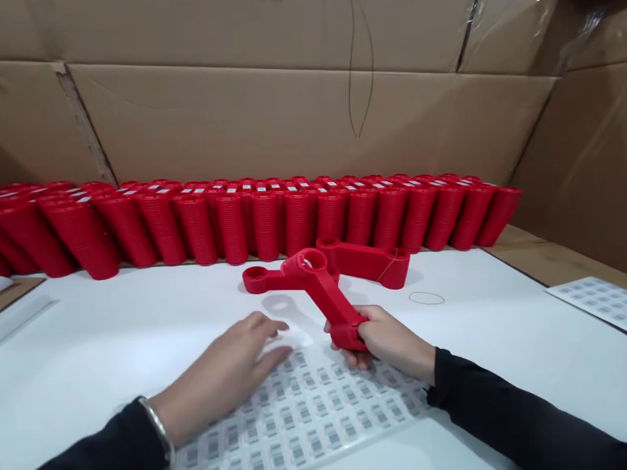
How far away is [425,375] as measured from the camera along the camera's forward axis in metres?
0.247

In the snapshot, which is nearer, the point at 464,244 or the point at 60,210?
the point at 60,210

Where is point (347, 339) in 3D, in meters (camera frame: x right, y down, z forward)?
(0.035, 0.142, 0.280)

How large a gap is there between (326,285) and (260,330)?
0.091 metres

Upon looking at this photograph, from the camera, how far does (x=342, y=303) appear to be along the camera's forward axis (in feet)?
0.972

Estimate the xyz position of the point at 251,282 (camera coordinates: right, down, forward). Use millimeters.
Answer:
(-97, 98, 412)

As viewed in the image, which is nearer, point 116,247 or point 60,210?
point 60,210

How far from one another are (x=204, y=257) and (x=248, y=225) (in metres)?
0.121

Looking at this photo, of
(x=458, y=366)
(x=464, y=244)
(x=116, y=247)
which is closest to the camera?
(x=458, y=366)

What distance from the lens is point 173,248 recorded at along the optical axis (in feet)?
1.576

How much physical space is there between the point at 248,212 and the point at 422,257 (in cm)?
37.4

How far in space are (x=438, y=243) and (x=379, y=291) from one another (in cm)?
22.8

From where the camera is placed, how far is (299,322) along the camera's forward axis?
1.218 feet

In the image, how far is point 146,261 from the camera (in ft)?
1.605

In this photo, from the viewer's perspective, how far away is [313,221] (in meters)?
0.491

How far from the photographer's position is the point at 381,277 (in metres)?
0.438

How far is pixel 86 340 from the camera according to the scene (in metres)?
0.342

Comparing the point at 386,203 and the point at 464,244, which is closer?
the point at 386,203

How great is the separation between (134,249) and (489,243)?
0.719 metres

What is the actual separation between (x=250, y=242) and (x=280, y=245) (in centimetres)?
5.8

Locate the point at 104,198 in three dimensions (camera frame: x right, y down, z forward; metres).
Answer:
(-0.347, -0.082, 0.417)

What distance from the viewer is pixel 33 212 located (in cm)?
40.3

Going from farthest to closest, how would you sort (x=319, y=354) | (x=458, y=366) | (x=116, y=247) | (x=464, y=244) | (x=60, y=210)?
(x=464, y=244) → (x=116, y=247) → (x=60, y=210) → (x=319, y=354) → (x=458, y=366)
